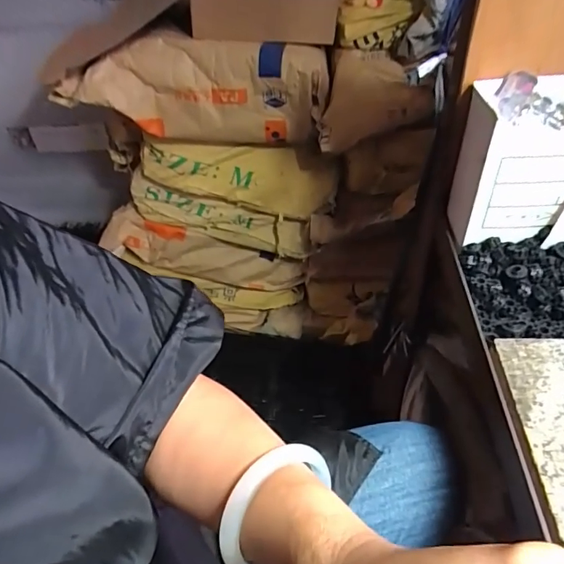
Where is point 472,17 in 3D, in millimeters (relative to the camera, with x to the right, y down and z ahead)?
(176, -244, 433)

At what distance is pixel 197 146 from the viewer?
3.421 ft

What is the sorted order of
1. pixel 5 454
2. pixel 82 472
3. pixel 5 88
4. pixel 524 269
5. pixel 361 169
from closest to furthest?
1. pixel 5 454
2. pixel 82 472
3. pixel 524 269
4. pixel 361 169
5. pixel 5 88

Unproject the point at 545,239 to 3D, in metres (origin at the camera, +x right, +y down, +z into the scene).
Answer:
(0.275, -0.044, 0.482)

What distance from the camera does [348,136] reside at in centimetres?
88.3

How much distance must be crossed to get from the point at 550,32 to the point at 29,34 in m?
1.504

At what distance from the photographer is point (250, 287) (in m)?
1.333

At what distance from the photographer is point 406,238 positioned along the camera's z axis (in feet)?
3.542

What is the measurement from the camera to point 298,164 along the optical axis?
1.058m

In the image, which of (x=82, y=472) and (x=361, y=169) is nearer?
(x=82, y=472)

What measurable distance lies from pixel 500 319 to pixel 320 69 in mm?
651

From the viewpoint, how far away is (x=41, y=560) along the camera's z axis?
0.571ft

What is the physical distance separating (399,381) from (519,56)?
55.2cm

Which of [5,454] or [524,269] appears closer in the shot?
[5,454]

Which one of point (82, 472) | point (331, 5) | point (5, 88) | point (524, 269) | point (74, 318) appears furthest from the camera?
point (5, 88)

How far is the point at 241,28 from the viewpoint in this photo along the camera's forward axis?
0.939 meters

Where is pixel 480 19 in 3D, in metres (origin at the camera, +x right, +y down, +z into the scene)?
(0.184, -0.243, 0.434)

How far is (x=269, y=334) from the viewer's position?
4.514ft

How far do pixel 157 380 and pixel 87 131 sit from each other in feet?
5.100

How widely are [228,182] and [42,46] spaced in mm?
858

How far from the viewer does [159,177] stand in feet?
3.578

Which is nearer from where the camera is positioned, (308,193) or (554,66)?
(554,66)

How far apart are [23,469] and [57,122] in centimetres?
169.0
